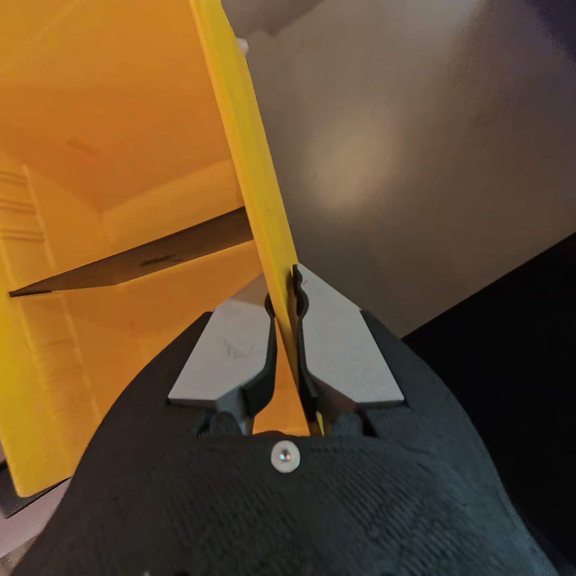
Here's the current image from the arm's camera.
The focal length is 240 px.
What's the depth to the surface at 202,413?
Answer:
0.062 meters
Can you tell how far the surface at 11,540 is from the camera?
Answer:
0.531 meters
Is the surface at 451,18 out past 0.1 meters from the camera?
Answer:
Yes
